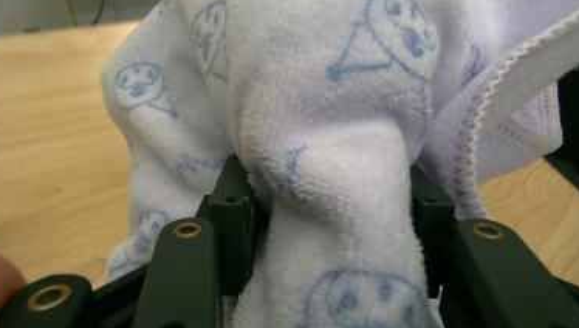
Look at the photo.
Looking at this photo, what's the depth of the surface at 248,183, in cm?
around 8.7 centimeters
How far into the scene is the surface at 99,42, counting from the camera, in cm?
around 31.7 centimeters
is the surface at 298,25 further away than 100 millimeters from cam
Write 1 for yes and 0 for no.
0
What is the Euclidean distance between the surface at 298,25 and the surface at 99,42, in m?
around 0.319 meters
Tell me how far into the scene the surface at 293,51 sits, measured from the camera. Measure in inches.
around 2.8 inches
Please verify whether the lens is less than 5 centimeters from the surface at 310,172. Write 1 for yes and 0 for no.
0
